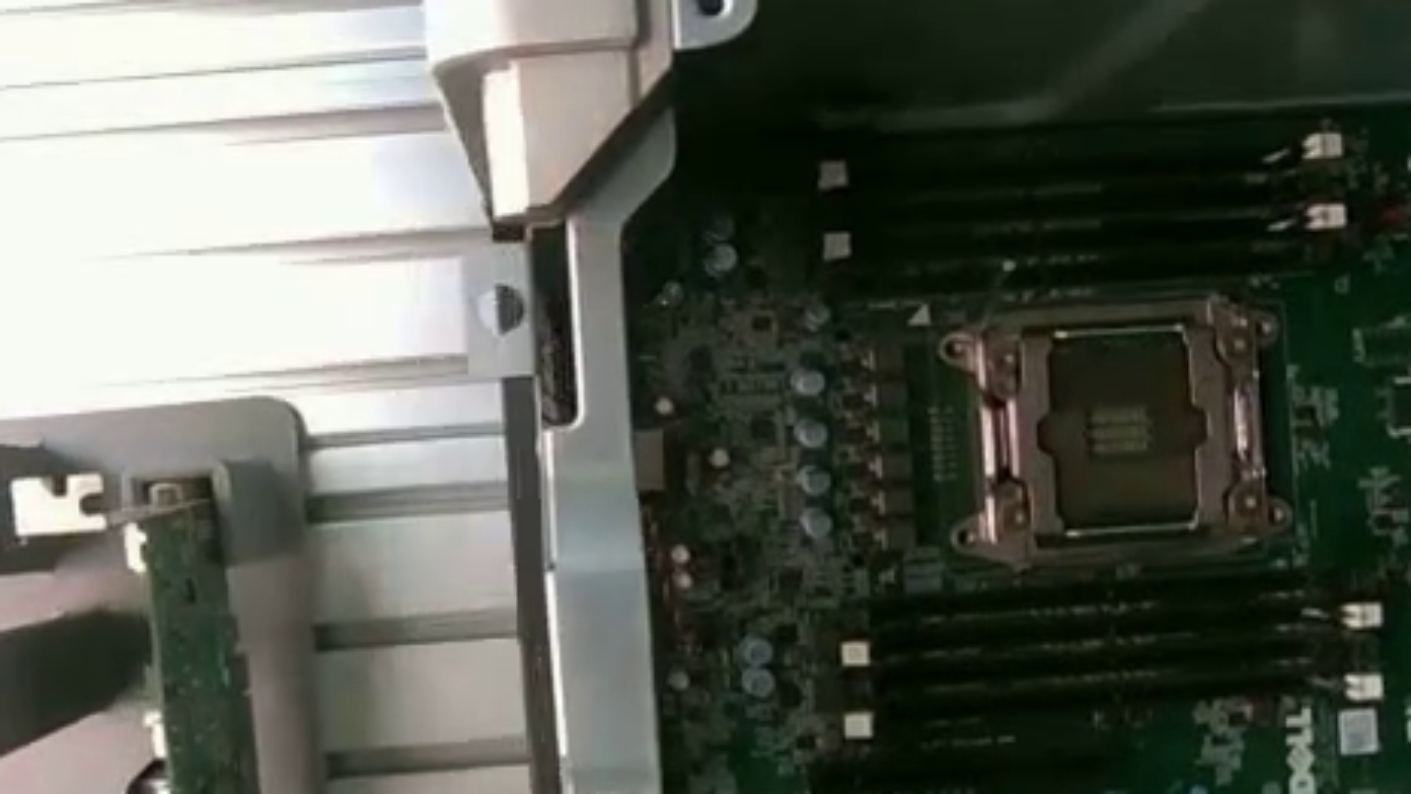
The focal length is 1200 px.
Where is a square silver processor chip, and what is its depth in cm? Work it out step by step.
Pixel: (1117, 406)
Edges: (980, 441), (1259, 423)
Size in pixels = √((1259 - 980)² + (441 - 423)²) = 280 px
Actual size ≈ 8.4 cm
Distance = focal length × actual size / size in pixels = 1200 × 8.4 / 280 = 36.0 cm
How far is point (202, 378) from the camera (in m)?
0.372
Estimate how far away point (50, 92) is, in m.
0.372
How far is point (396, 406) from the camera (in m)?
0.371
